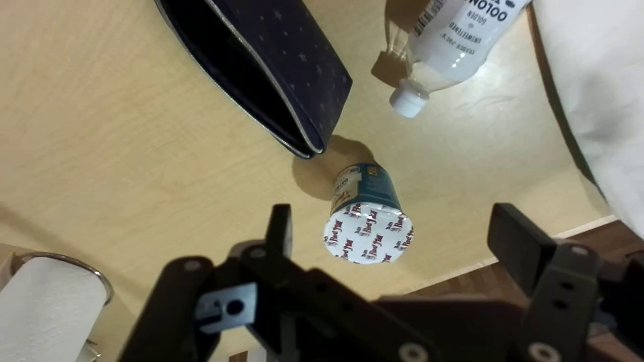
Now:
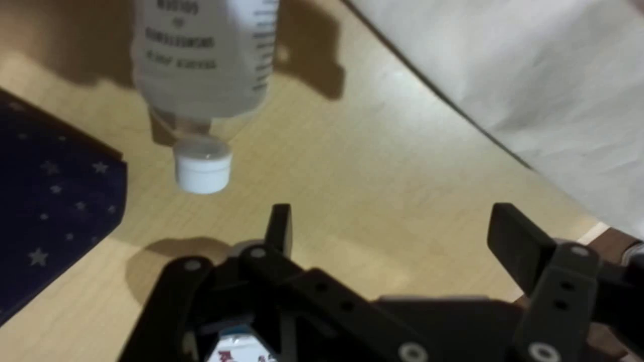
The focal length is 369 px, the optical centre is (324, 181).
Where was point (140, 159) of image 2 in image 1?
[356, 80]
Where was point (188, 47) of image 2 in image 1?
[467, 39]
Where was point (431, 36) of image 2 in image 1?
[574, 68]
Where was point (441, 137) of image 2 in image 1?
[540, 129]
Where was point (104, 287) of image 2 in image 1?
[280, 153]
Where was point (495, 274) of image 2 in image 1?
hidden
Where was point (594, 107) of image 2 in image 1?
out of view
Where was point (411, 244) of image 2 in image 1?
[482, 192]
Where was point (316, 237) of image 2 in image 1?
[428, 167]
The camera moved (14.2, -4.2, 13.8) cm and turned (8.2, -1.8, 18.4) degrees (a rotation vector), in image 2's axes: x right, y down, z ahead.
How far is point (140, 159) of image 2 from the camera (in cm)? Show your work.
Same point in image 1: (356, 80)
Lens distortion: small
Without the rotation = (356, 80) rotated by (-8.2, 1.8, -18.4) degrees = (342, 127)
Parallax in x = 342 - 140 = 202 px
Pixels from centre = 342 - 324 = 18 px
Depth = (focal length * move right - pixels from centre * move ahead) / parallax = (369 * 14.2 - 18 * 13.8) / 202 = (5239.8 - 248.4) / 202 = 4991.4 / 202 = 24.7 cm
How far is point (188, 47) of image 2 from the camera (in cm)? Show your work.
Same point in image 1: (467, 39)
Lens distortion: small
Without the rotation = (467, 39) rotated by (-8.2, 1.8, -18.4) degrees = (431, 57)
Parallax in x = 431 - 188 = 243 px
Pixels from centre = 431 - 324 = 107 px
Depth = (focal length * move right - pixels from centre * move ahead) / parallax = (369 * 14.2 - 107 * 13.8) / 243 = (5239.8 - 1476.6) / 243 = 3763.2 / 243 = 15.5 cm
